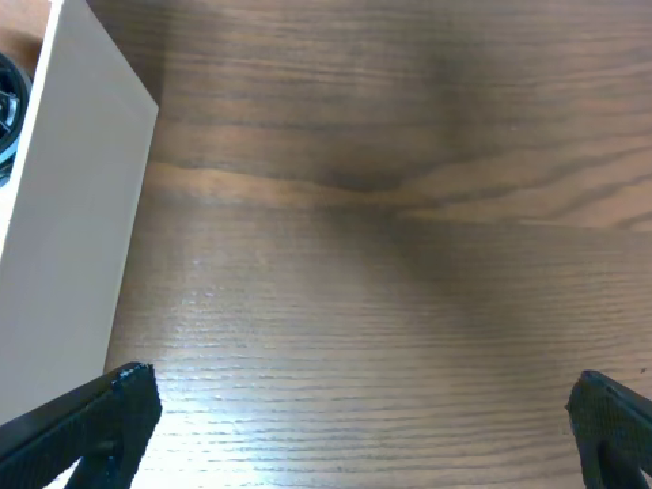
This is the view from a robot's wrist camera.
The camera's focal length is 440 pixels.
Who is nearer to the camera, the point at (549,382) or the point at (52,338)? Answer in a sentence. I'd say the point at (52,338).
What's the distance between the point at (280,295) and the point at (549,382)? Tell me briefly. Just about 6.4 inches.
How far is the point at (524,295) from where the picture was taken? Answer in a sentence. Its depth is about 10.0 inches.
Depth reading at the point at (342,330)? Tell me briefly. 9.5 inches from the camera.
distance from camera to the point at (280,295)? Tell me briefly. Somewhere near 9.5 inches.
